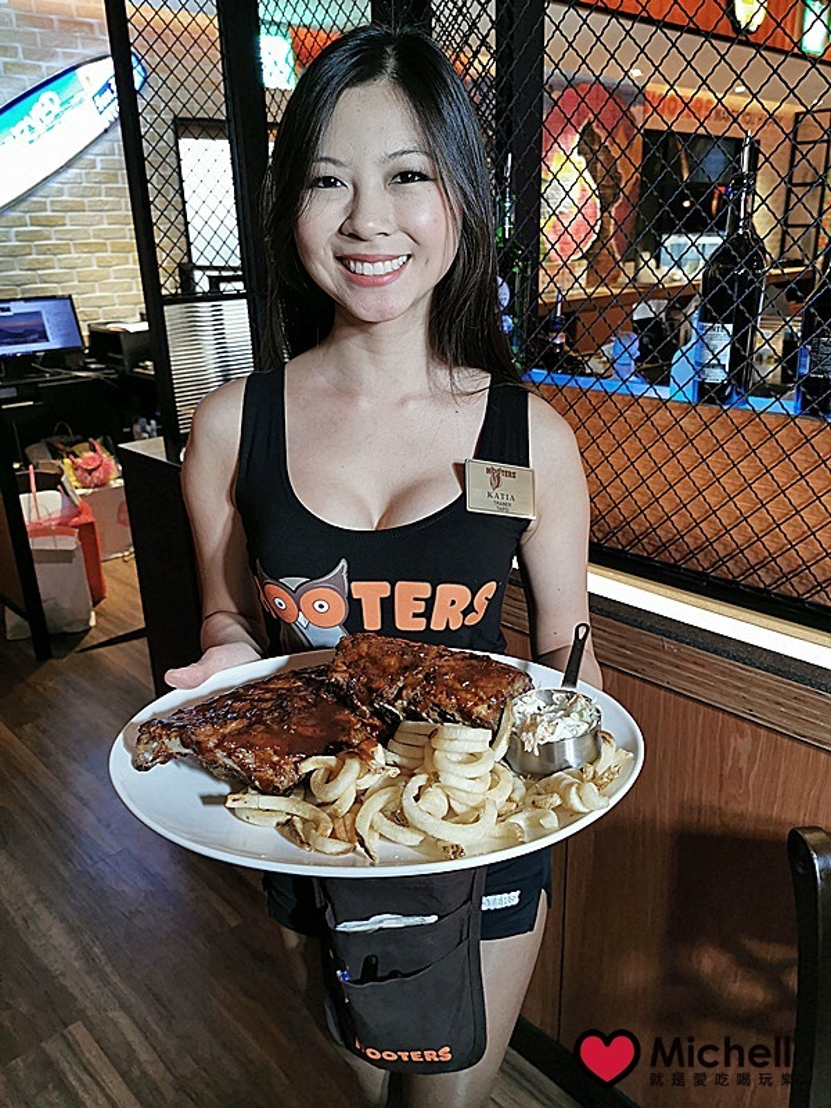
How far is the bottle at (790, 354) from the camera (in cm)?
277.0
